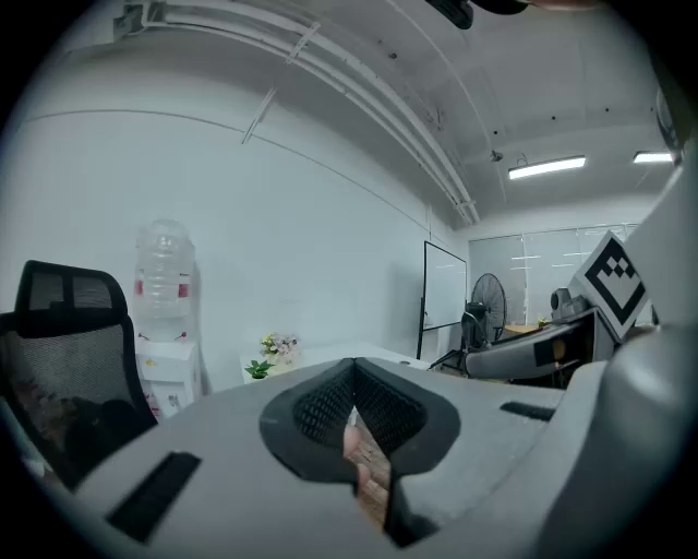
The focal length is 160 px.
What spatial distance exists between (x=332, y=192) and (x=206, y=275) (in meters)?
1.074

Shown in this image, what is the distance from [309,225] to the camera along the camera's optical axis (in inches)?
44.42

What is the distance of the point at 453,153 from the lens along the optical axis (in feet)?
6.527

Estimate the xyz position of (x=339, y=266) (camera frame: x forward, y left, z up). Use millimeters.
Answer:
(1281, 85, 88)

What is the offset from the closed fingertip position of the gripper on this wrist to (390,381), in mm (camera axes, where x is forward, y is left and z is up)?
(-38, -12, 2)

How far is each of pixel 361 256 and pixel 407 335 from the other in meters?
1.137

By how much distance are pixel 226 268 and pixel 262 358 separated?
53.9cm

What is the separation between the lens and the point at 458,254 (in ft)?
10.293

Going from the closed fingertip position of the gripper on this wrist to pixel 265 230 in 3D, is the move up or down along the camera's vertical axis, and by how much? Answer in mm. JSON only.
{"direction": "up", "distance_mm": 347}

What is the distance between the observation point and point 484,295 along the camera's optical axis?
1.561 meters

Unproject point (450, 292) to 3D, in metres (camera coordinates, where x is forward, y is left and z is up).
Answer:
(1.893, -1.267, -0.176)

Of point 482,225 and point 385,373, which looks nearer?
point 385,373

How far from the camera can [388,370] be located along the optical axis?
0.086m

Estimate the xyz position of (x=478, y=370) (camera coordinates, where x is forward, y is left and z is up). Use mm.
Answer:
(108, -107, -78)

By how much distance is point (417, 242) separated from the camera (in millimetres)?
2084

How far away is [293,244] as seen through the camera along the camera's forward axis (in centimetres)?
105.3

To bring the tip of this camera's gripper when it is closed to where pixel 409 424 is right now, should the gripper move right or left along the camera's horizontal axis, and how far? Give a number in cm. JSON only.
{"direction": "right", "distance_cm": 1.7}

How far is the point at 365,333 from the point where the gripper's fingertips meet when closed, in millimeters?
1391

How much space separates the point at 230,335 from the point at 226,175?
96.0 centimetres

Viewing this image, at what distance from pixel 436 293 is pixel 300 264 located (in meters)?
1.421

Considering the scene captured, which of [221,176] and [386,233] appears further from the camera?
[386,233]

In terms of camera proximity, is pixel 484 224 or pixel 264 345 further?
pixel 484 224

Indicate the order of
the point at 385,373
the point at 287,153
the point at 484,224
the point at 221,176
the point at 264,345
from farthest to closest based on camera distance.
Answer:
the point at 484,224 → the point at 287,153 → the point at 221,176 → the point at 264,345 → the point at 385,373

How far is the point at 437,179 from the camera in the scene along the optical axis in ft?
6.280

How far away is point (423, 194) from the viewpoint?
2369 millimetres

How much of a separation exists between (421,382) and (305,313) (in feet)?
3.578

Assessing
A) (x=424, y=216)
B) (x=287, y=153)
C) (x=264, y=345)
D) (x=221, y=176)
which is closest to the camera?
(x=264, y=345)
